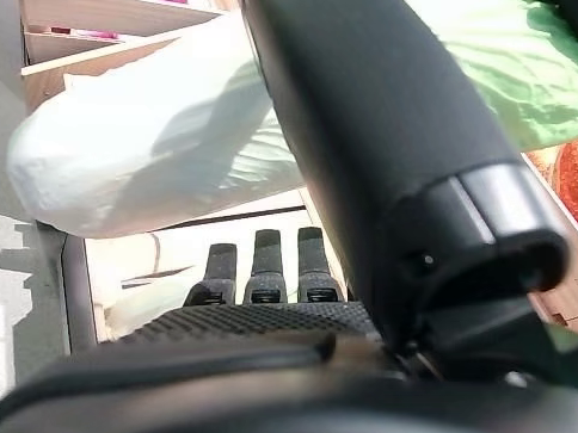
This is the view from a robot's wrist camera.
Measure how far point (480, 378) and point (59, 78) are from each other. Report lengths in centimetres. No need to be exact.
61 cm or so.

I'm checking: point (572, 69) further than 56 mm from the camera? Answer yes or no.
yes

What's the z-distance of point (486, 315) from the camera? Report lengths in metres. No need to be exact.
About 0.06 m from the camera.

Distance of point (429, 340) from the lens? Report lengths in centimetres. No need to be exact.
6 cm from the camera.

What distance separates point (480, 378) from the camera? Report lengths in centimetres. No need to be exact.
I'd estimate 6 cm.

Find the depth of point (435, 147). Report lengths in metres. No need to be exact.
Maybe 0.06 m.

